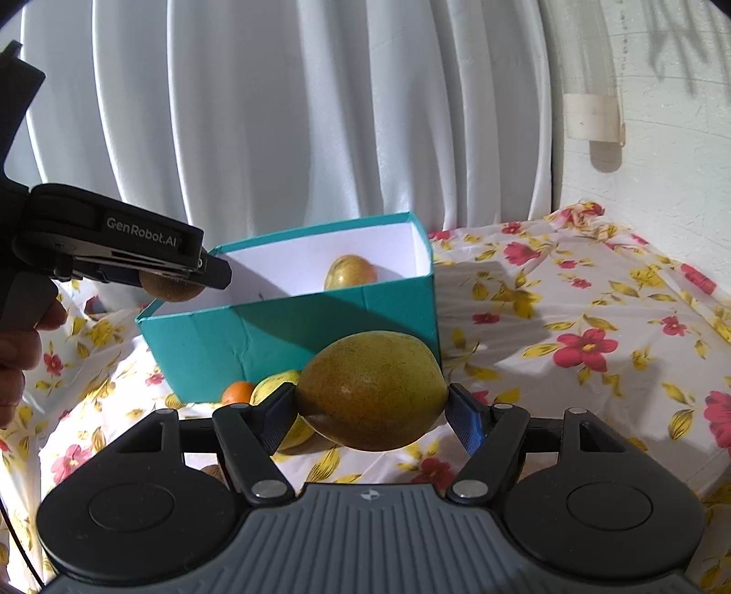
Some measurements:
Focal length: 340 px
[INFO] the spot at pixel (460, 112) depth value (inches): 20
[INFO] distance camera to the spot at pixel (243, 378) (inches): 12
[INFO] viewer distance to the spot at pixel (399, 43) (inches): 17
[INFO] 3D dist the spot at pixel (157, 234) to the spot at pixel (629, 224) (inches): 26
